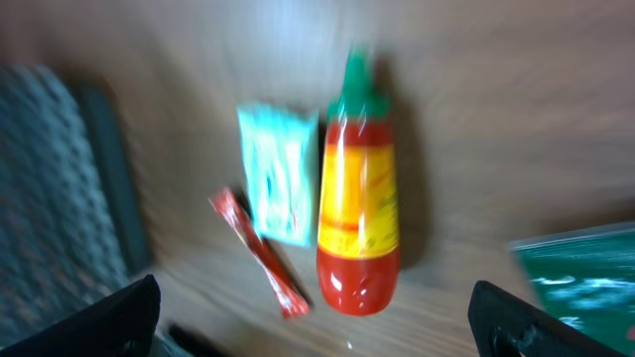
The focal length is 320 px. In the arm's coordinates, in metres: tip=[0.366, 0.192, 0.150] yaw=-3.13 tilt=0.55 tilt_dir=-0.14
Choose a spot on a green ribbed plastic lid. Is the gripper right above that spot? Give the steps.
Green ribbed plastic lid: at (362, 104)
Where the gripper would land: (437, 159)
Offset right in the picture ≈ -0.045 m
Offset up in the picture ≈ 0.039 m
Picture right, in the arm's axes = (cos(yaw), sin(yaw)) = (cos(-3.13), sin(-3.13)) = (-1.000, -0.012)
Picture up, in the arm's axes = (-sin(yaw), cos(yaw)) = (0.012, -1.000)
Move = offset right × picture right + offset up × picture up = -0.045 × (-1.000, -0.012) + 0.039 × (0.012, -1.000) = (0.045, -0.038) m
Target = tip + move = (0.366, 0.192) + (0.045, -0.038) = (0.411, 0.154) m
Distance to move = √(0.045² + (-0.038)²) = 0.059 m
Lined up (within 0.02 m)? 0.059 ≥ 0.02, so no
